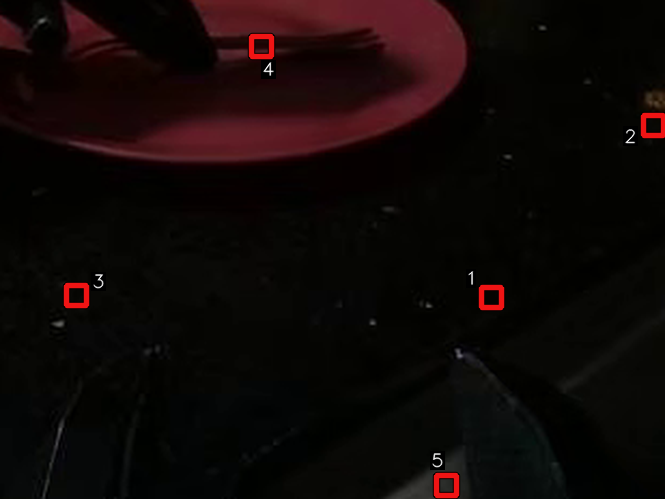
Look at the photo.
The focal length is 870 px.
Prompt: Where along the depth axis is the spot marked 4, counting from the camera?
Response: 388 mm

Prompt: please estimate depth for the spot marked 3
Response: 252 mm

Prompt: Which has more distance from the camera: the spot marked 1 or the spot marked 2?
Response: the spot marked 2

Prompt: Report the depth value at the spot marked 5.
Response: 254 mm

